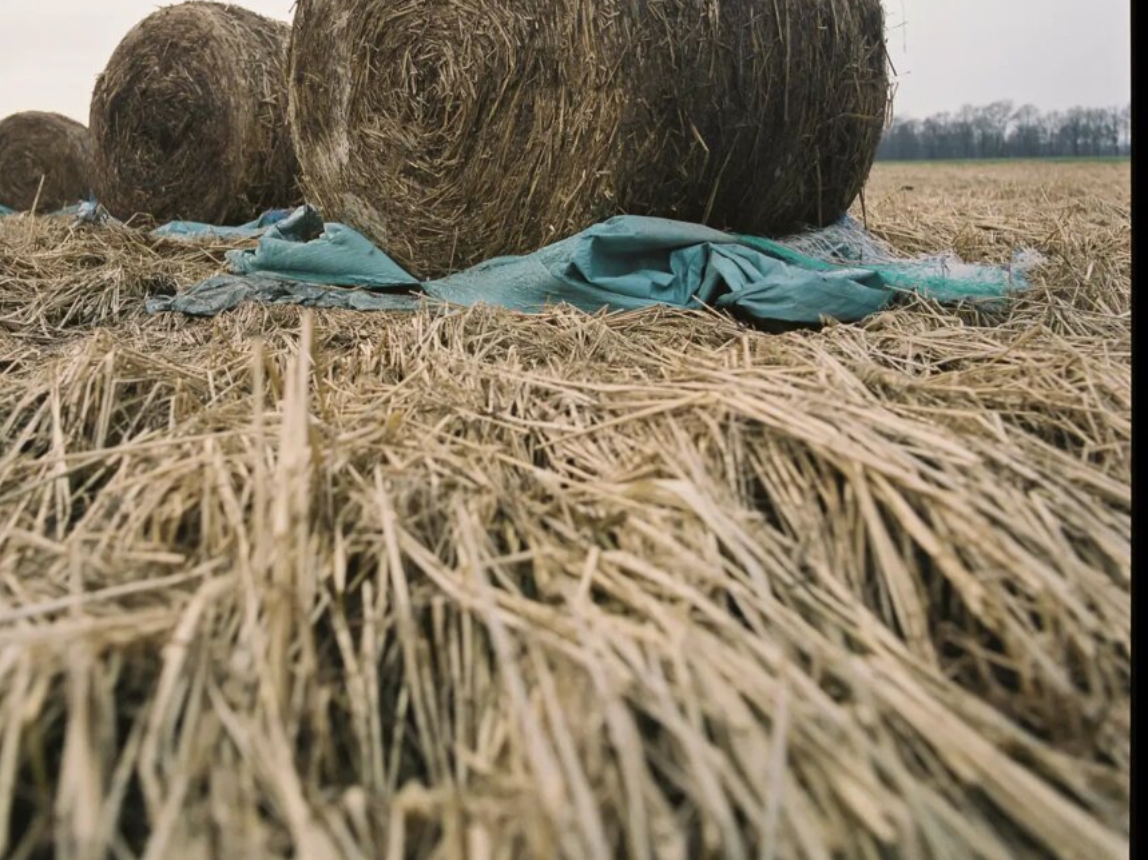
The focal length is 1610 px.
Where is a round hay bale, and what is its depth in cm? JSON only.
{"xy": [580, 40], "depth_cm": 403.8}
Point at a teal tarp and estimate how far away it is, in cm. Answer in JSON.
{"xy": [592, 277], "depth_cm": 377.0}
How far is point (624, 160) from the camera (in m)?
4.000
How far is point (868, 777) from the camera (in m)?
2.007
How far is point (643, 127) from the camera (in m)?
3.994
